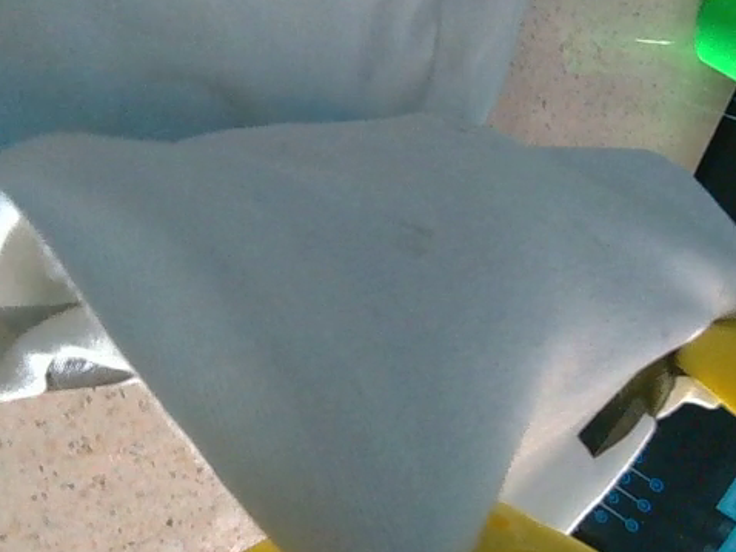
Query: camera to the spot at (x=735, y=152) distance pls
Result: 65.4 centimeters
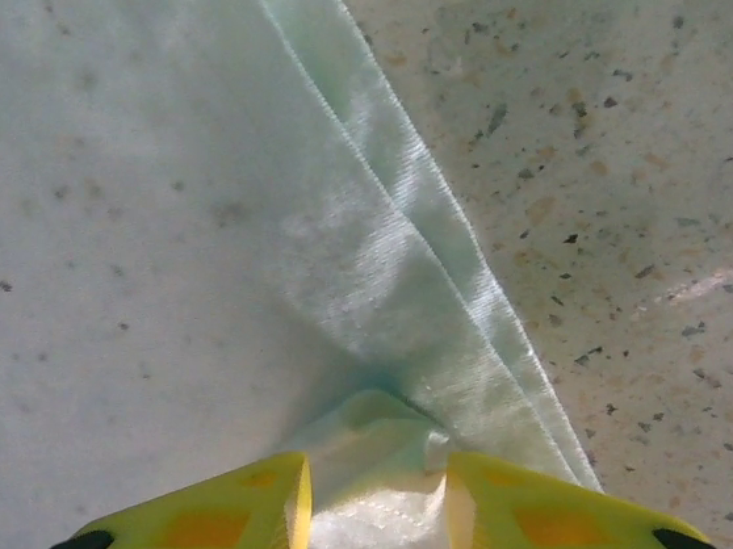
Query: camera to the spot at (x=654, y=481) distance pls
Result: 10.2 centimeters
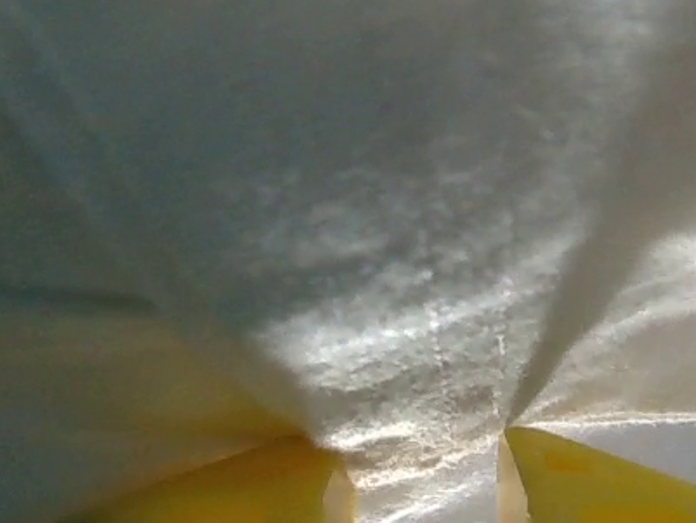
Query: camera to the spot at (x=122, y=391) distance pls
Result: 7.4 centimeters
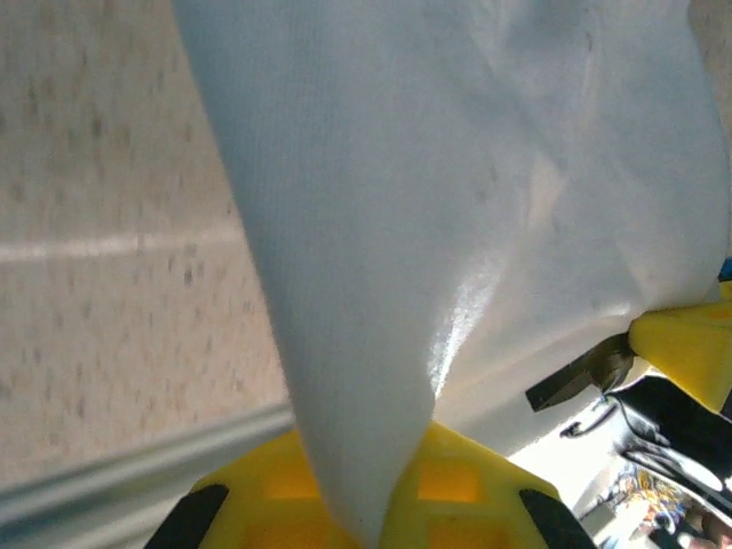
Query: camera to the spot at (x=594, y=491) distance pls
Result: 72.1 centimeters
